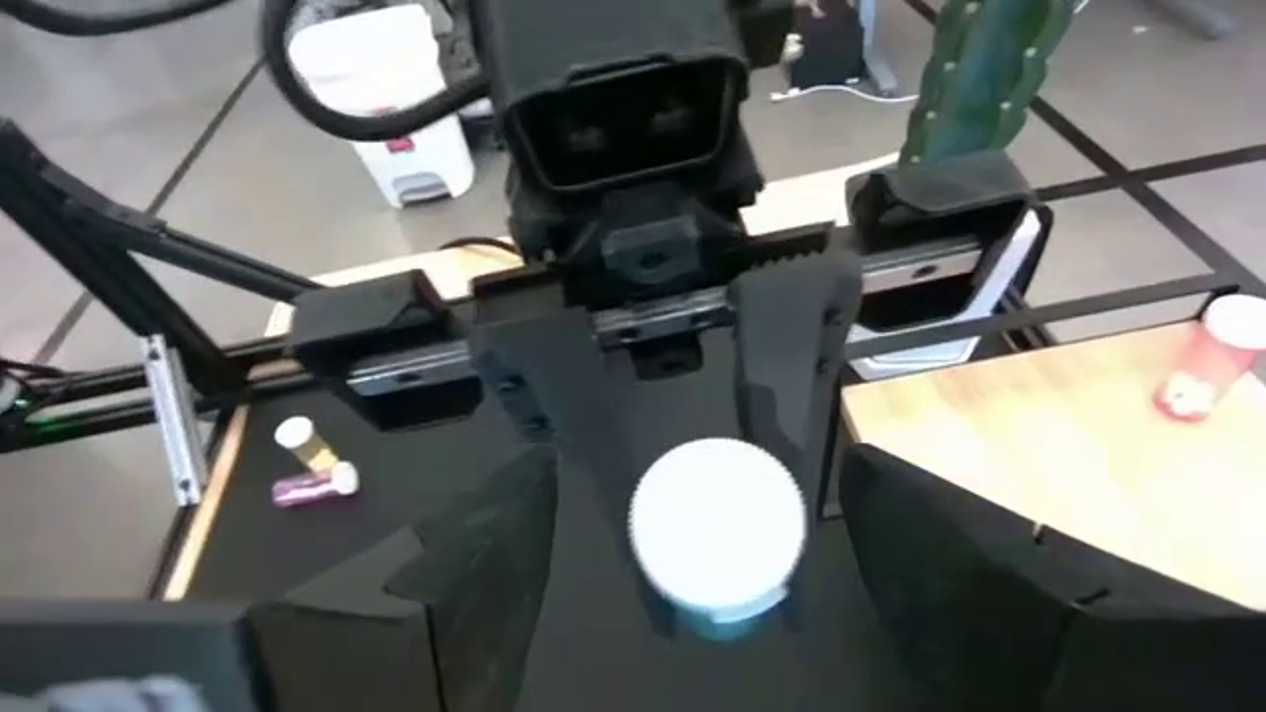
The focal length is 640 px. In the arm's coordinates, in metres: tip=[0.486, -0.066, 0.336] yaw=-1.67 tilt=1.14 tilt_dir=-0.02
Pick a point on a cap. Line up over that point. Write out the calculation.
Cap: pixel (717, 523)
Where the gripper would land: (697, 467)
Offset right in the picture: about 0.003 m
Offset up in the picture: about -0.011 m
Picture right, in the arm's axes = (cos(yaw), sin(yaw)) = (cos(-1.67), sin(-1.67)) = (-0.099, -0.995)
Picture up, in the arm's axes = (-sin(yaw), cos(yaw)) = (0.995, -0.099)
Move = offset right * picture right + offset up * picture up = 0.003 * (-0.099, -0.995) + (-0.011) * (0.995, -0.099) = (-0.011, -0.002) m
New position = tip + move = (0.486, -0.066) + (-0.011, -0.002) = (0.475, -0.068) m
Distance to move = sqrt((-0.011)^2 + (-0.002)^2) = 0.011 m
Lined up before moving (within 0.02 m)? 0.011 < 0.02, so yes
